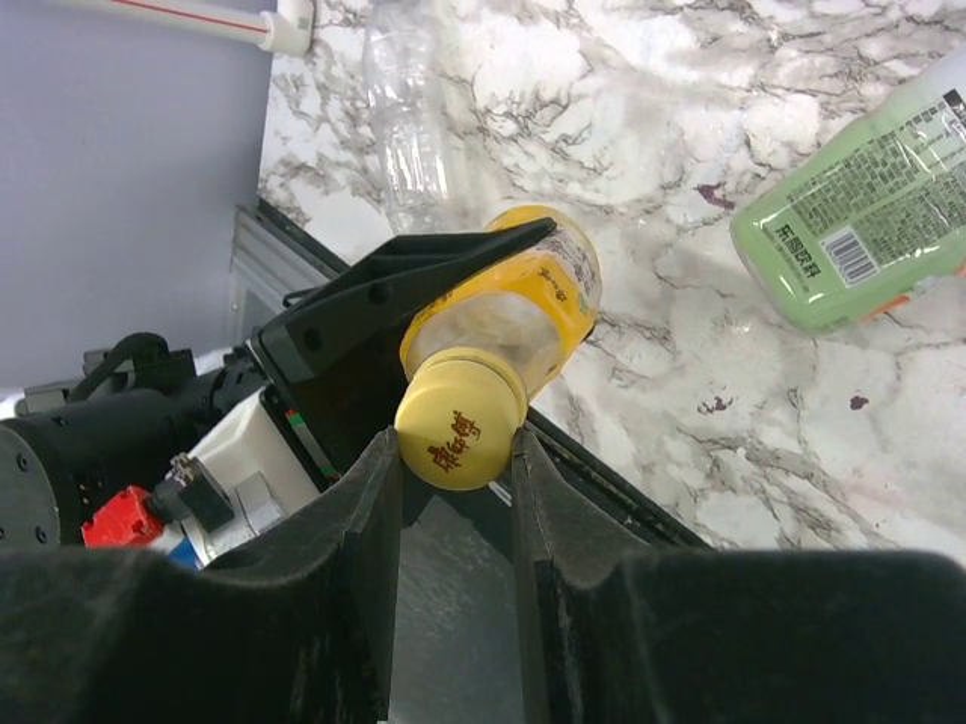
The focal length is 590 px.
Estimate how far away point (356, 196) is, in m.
0.595
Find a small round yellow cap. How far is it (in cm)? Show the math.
Pixel: (461, 414)
Endpoints: (434, 485), (485, 351)
Apparent size = √((485 − 434)² + (485 − 351)²) = 143 px
Physical size ≈ 3.5 cm
Depth = focal length × physical size / apparent size = 590 × 3.5 / 143 = 14.4 cm
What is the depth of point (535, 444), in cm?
12.9
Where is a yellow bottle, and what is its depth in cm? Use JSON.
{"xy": [485, 347], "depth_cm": 15.9}
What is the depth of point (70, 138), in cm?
58.3
